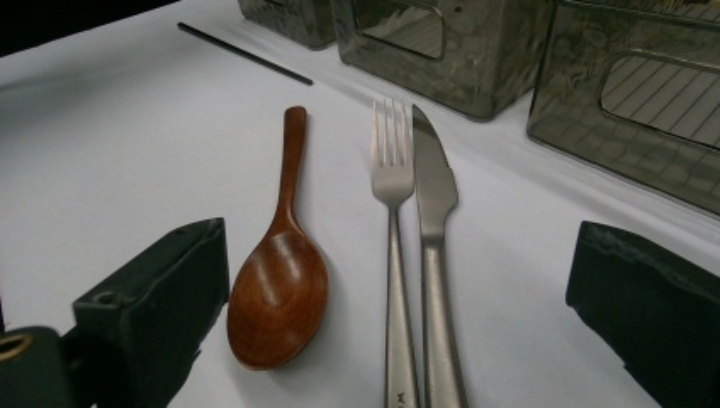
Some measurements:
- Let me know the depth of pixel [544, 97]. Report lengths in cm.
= 19
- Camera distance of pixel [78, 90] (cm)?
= 35
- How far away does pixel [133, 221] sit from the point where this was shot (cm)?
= 21
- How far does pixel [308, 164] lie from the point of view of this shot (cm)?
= 22
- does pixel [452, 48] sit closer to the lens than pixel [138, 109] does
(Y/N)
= Y
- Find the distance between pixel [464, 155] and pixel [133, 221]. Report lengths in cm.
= 19
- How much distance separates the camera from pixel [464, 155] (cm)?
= 21
